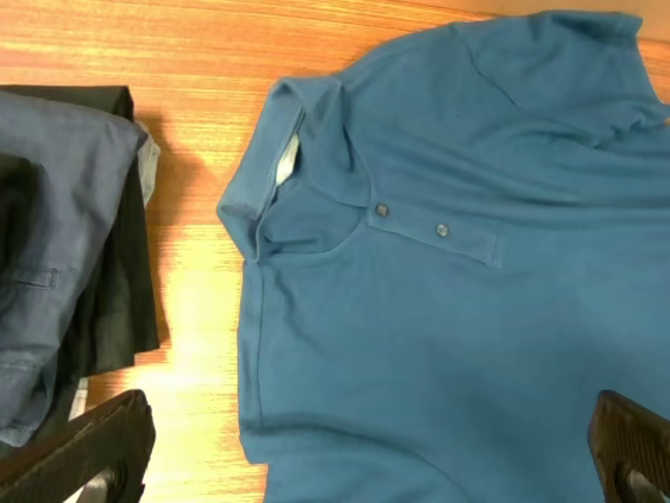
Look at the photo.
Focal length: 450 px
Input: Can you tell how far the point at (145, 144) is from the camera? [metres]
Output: 0.389
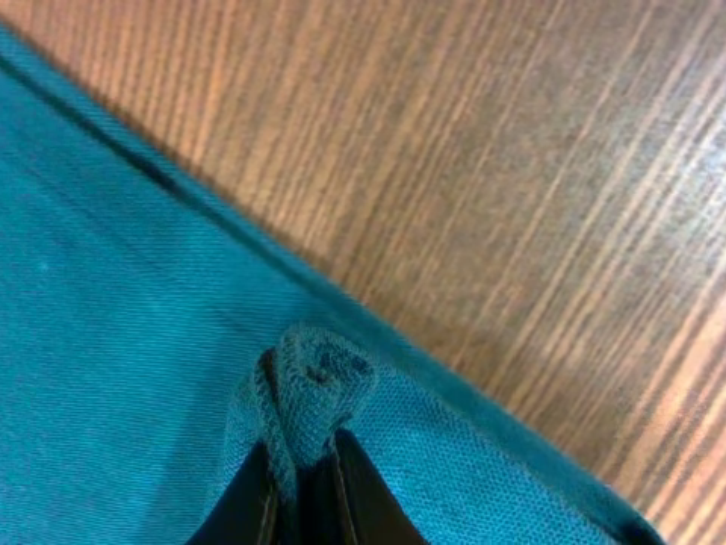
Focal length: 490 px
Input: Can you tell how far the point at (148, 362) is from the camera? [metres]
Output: 0.126
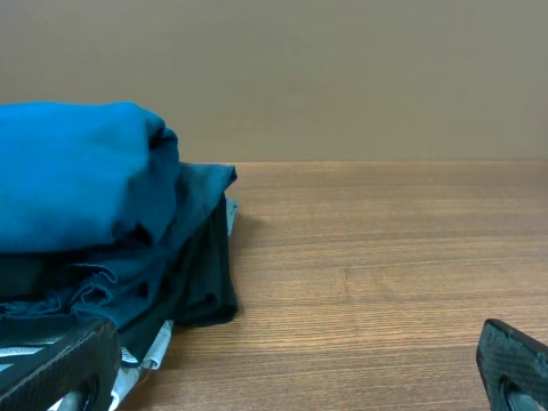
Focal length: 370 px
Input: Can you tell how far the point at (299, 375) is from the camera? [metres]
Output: 0.278
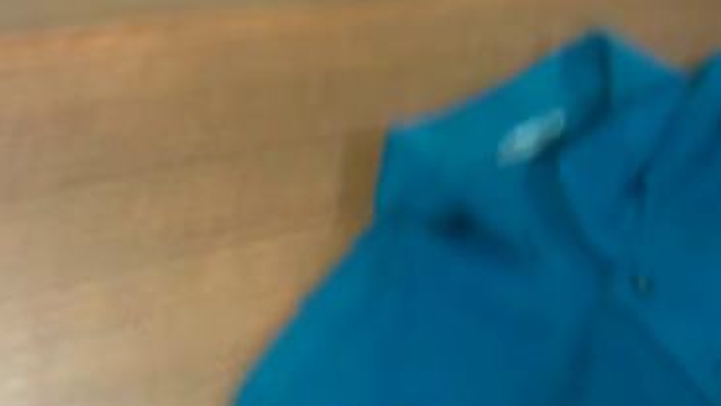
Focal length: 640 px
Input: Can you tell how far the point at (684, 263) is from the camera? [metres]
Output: 0.323
